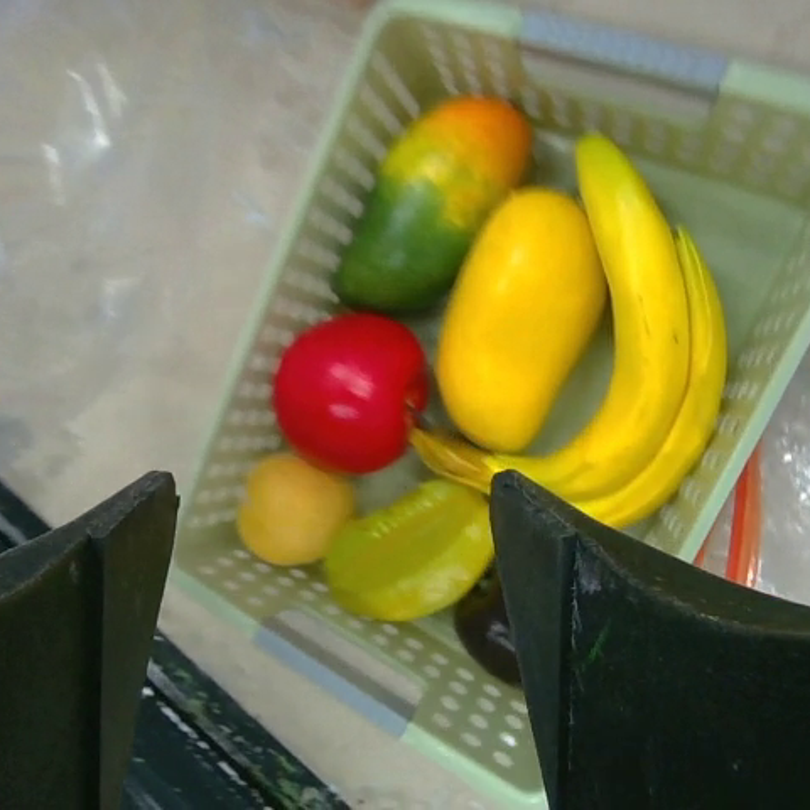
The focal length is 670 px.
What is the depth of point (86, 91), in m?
0.454
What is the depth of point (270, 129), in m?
0.400
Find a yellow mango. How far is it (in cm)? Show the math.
Pixel: (525, 304)
Opposite edges: (462, 431), (576, 203)
Size in pixels = sqrt((576 - 462)^2 + (431 - 203)^2) = 255 px
True size ≈ 11.2 cm
Distance = focal length * true size / size in pixels = 670 * 11.2 / 255 = 29.4 cm
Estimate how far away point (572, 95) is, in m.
0.284
